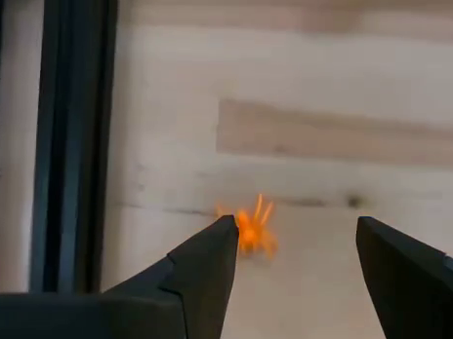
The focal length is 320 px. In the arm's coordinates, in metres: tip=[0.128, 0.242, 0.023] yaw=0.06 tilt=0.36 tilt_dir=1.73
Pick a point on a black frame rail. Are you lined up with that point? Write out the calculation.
Black frame rail: at (73, 146)
Spot straight below the gripper: (298, 221)
Error right in the picture ≈ -0.090 m
Error up in the picture ≈ 0.031 m
Picture right, in the arm's axes = (cos(yaw), sin(yaw)) = (cos(0.06), sin(0.06)) = (0.998, 0.060)
Picture up, in the arm's axes = (-sin(yaw), cos(yaw)) = (-0.060, 0.998)
Move = error right × picture right + error up × picture up = -0.090 × (0.998, 0.060) + 0.031 × (-0.060, 0.998) = (-0.092, 0.026) m
Target = tip + move = (0.128, 0.242) + (-0.092, 0.026) = (0.036, 0.268) m
Distance to move = √((-0.092)² + 0.026²) = 0.096 m
Lined up (within 0.02 m)? 0.096 ≥ 0.02, so no
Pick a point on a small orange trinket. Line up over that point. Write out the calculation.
Small orange trinket: at (254, 226)
Spot straight below the gripper: (298, 221)
Error right in the picture ≈ -0.019 m
Error up in the picture ≈ -0.002 m
Picture right, in the arm's axes = (cos(yaw), sin(yaw)) = (cos(0.06), sin(0.06)) = (0.998, 0.060)
Picture up, in the arm's axes = (-sin(yaw), cos(yaw)) = (-0.060, 0.998)
Move = error right × picture right + error up × picture up = -0.019 × (0.998, 0.060) + (-0.002) × (-0.060, 0.998) = (-0.019, -0.003) m
Target = tip + move = (0.128, 0.242) + (-0.019, -0.003) = (0.109, 0.239) m
Distance to move = √((-0.019)² + (-0.003)²) = 0.019 m
Lined up to begin with (within 0.02 m)? 0.019 < 0.02, so yes
